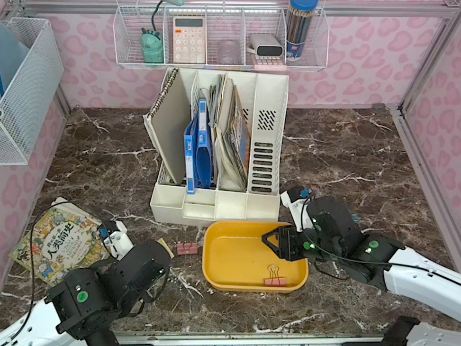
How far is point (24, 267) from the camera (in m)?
0.886
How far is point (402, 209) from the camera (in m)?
0.982
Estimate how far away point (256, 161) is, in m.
1.090
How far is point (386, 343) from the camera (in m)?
0.667
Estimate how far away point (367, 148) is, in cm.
112.1
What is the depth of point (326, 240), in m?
0.644
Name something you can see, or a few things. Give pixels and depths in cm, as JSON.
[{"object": "grey spiral notebook", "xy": [166, 116], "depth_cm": 86.8}, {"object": "green desk lamp", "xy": [152, 45], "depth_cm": 92.6}, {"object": "pink white calculator", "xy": [188, 38], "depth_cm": 96.8}, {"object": "white digital clock", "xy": [265, 47], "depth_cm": 90.2}, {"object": "clear glass jar", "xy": [228, 52], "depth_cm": 97.2}]
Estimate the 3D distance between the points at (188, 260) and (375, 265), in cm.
47.3
